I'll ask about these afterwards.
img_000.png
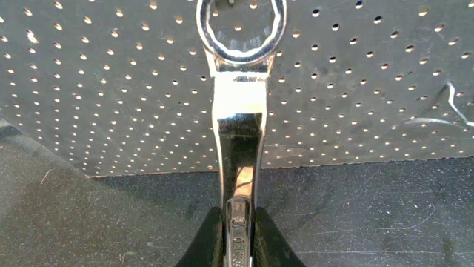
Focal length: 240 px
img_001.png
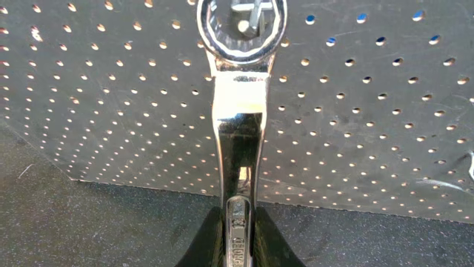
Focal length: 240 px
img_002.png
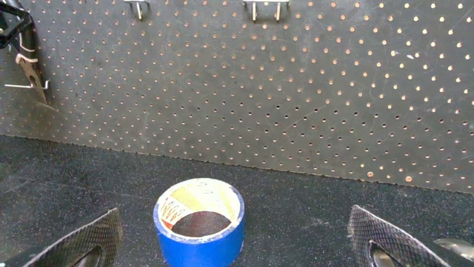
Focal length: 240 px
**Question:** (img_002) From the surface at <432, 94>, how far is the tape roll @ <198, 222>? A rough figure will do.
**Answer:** ~326 millimetres

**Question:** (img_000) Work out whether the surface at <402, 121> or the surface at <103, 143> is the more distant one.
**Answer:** the surface at <103, 143>

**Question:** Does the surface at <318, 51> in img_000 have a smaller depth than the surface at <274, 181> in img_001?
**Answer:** yes

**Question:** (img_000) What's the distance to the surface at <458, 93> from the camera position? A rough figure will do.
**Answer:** ~198 millimetres

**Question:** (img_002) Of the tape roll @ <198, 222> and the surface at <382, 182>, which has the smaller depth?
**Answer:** the tape roll @ <198, 222>

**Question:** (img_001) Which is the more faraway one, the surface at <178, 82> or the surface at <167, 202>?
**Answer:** the surface at <167, 202>

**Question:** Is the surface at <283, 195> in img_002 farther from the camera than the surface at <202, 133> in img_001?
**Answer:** yes

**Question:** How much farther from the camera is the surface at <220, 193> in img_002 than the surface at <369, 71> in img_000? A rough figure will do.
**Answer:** 99 millimetres

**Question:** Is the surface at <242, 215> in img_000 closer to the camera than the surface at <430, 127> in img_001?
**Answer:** yes

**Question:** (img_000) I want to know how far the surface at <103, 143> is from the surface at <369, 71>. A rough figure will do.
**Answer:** ~295 millimetres

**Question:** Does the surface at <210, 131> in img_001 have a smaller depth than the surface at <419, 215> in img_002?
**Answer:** yes

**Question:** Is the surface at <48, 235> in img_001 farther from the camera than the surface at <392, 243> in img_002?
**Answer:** yes

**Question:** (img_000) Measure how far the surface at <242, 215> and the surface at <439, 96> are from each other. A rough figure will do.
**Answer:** ~218 millimetres

